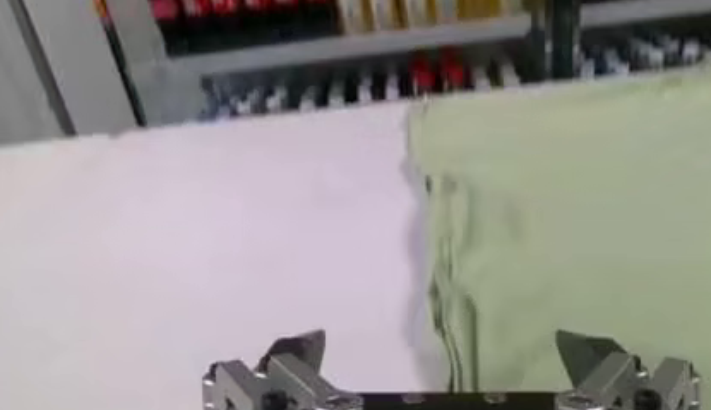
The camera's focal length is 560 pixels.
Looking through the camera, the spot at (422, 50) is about 4.4 ft away.
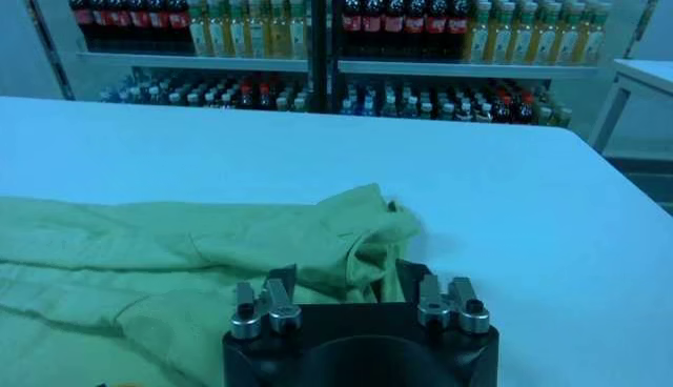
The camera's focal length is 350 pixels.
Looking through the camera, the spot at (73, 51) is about 4.3 ft away.
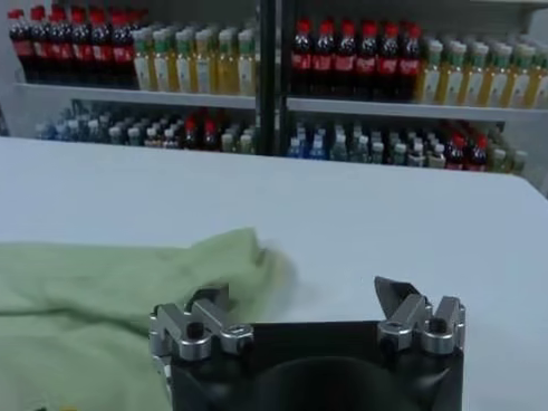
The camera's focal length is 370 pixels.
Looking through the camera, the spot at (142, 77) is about 4.3 ft away.
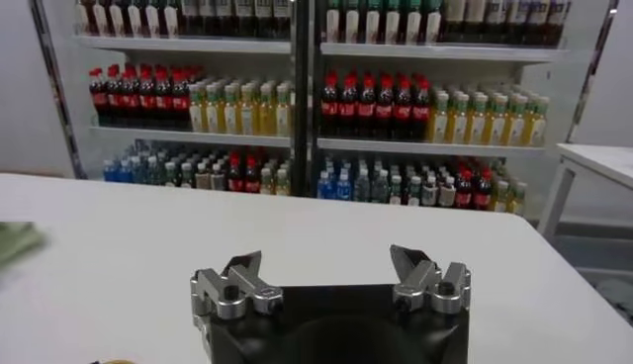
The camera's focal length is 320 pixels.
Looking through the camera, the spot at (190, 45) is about 4.1 ft away.
